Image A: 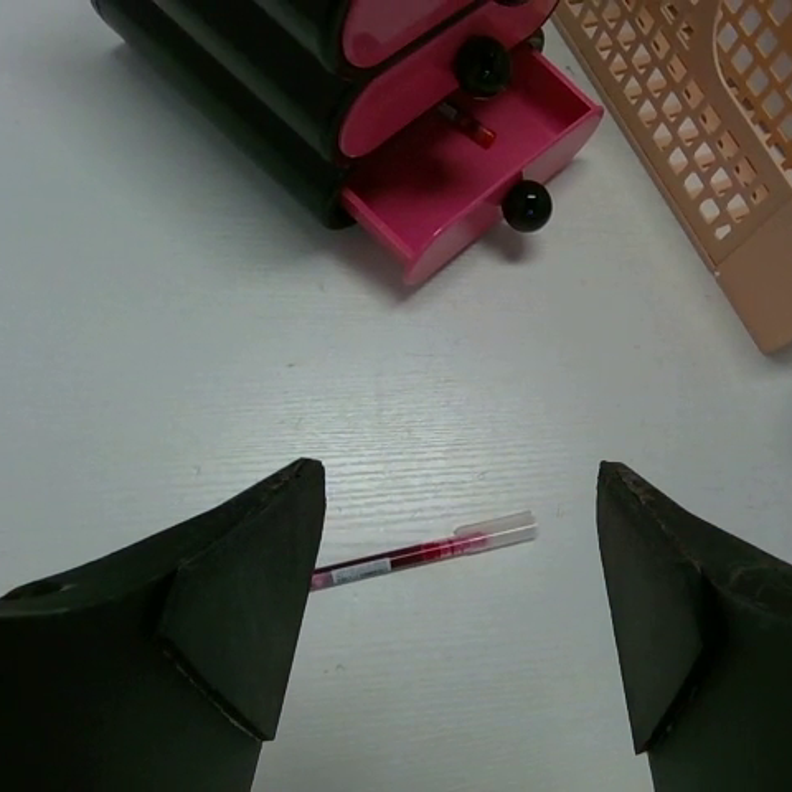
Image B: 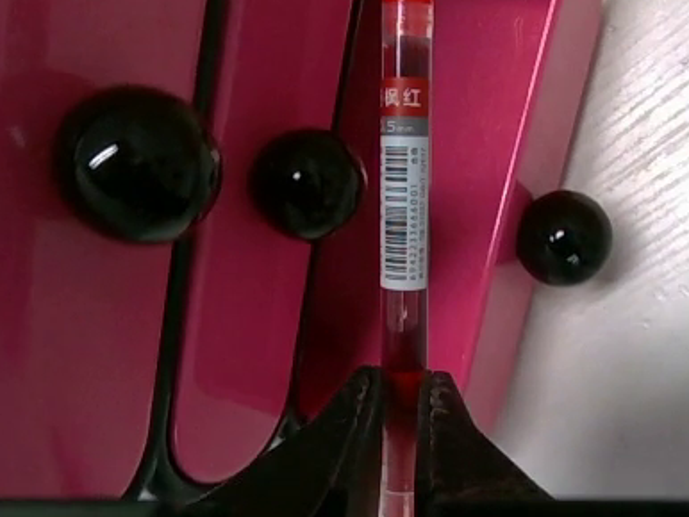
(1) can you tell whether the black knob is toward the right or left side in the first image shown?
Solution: Right
